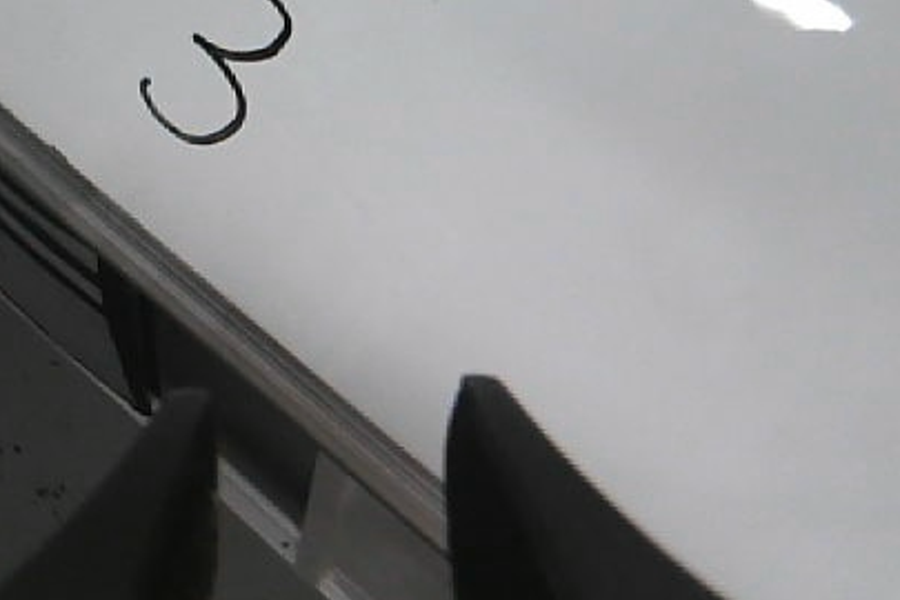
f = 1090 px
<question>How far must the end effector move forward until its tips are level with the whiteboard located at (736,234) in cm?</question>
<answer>16.9</answer>
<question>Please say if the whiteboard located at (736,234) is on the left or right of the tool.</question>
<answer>right</answer>
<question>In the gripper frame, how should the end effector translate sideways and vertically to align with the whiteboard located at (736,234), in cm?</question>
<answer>10.8 to the right, 4.9 down</answer>
